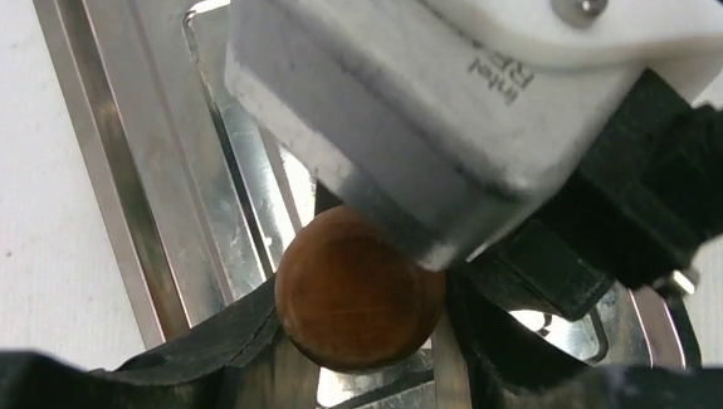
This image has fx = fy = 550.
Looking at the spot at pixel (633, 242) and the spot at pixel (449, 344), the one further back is the spot at pixel (449, 344).
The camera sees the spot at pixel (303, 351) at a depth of 3.6 in.
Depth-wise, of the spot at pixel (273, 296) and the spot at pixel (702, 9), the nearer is the spot at pixel (702, 9).
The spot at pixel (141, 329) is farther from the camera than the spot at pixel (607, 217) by 8.7 in.
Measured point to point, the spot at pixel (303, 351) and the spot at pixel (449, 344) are 1.0 in apart.
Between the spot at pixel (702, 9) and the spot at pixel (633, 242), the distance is 1.1 in.
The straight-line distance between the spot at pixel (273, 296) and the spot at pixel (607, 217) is 2.6 in.
